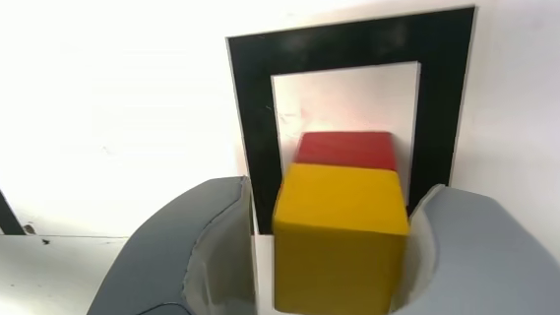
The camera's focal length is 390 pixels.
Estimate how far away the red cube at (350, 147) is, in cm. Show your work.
Real size ≈ 4.0 cm
Endpoints: (299, 144), (394, 151)
Size in the image = sqrt((394 - 299)^2 + (151 - 144)^2) = 95 px
Depth = focal length * real size / size in the image = 390 * 4.0 / 95 = 16.4 cm
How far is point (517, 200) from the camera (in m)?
0.178
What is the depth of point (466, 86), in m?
0.157
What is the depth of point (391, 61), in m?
0.158
